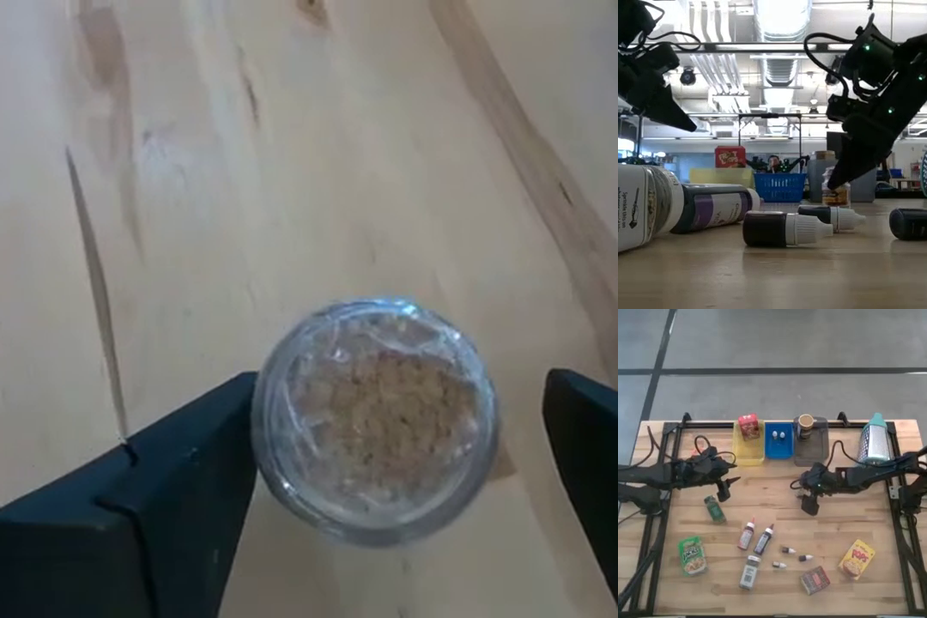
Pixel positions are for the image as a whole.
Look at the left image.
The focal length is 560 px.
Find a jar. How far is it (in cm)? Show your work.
Position in the image: (375, 421)
Endpoints: (375, 299), (375, 547)
Size in pixels = 547 - 299 = 248 px
Real size ≈ 3.7 cm
Depth = focal length · real size / size in pixels = 560 · 3.7 / 248 = 8.4 cm
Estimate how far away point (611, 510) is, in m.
0.084
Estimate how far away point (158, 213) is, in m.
0.154
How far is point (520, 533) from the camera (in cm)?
12.8
